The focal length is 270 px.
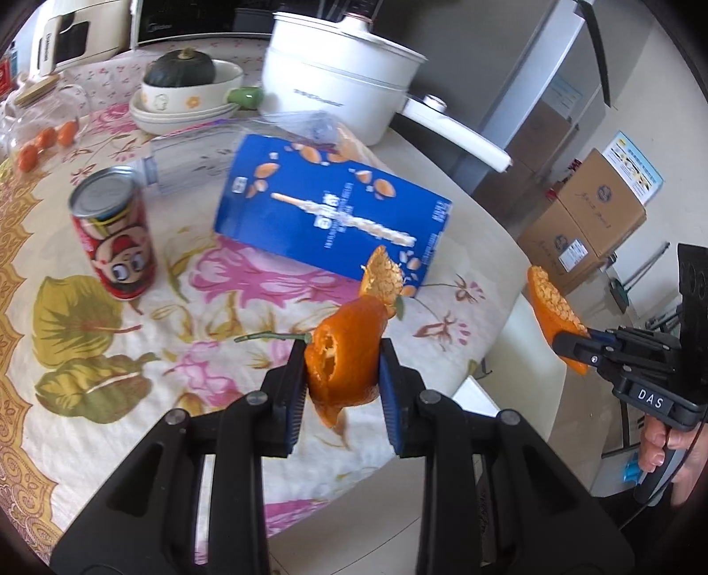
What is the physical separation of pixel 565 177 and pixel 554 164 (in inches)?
12.45

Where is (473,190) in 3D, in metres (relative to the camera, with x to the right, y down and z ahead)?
(0.289, -0.193, 0.529)

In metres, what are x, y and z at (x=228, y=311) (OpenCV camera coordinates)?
(-0.084, 0.024, 0.187)

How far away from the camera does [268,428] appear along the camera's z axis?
6.6 centimetres

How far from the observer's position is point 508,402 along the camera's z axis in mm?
421

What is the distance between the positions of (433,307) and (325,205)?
13.8 cm

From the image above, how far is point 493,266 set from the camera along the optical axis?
1.064 feet

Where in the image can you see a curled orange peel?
(343, 354)

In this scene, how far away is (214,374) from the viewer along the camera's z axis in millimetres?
158

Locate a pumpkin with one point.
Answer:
(183, 68)

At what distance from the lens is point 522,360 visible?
0.426 metres

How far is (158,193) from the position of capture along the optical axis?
22.2 centimetres

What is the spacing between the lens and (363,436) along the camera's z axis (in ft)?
0.533

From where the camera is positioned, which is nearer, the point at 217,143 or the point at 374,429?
the point at 374,429

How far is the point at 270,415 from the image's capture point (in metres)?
0.071

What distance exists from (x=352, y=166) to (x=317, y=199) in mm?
39

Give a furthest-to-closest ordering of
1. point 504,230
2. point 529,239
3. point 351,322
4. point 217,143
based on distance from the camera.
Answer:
point 529,239 → point 504,230 → point 217,143 → point 351,322

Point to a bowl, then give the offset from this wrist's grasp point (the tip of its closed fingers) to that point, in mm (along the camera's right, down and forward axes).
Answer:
(186,95), offset (-189, -257, 103)

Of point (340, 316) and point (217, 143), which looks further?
point (217, 143)

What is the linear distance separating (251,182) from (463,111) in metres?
0.525
